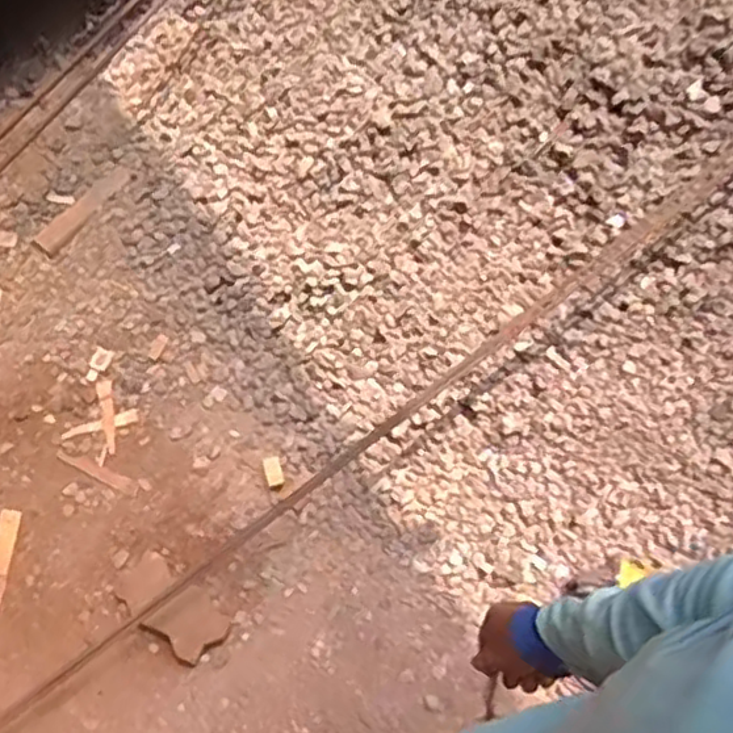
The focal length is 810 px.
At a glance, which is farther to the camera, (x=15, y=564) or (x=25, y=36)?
(x=25, y=36)

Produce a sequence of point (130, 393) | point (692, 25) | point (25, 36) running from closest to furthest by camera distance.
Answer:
point (692, 25), point (130, 393), point (25, 36)

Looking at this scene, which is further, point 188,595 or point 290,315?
point 290,315

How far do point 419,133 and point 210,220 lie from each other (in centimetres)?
44.4

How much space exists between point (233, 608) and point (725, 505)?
84.1 centimetres

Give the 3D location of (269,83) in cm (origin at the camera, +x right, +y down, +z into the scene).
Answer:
(-19.3, -54.0, 165.4)

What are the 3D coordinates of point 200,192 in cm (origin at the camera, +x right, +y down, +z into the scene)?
(-34.3, -35.0, 170.0)

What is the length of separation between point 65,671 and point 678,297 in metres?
1.212

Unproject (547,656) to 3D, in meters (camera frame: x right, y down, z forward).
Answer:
(0.146, 0.236, 0.657)

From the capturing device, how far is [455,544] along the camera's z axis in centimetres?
146.3

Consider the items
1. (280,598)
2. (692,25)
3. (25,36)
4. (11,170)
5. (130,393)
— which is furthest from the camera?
(25,36)

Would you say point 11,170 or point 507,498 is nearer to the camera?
point 507,498

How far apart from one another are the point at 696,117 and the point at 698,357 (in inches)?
14.16

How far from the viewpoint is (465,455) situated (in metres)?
1.484

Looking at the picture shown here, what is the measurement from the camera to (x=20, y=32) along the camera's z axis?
205.4 cm

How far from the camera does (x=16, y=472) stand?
4.991 ft

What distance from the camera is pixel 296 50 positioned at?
1.617 metres

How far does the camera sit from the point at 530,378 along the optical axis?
1.451m

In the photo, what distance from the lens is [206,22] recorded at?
1.808 metres

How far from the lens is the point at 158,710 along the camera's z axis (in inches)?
52.37

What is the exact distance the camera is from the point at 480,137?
58.42 inches

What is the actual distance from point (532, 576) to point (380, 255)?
0.634 meters

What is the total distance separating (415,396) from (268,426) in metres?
0.293
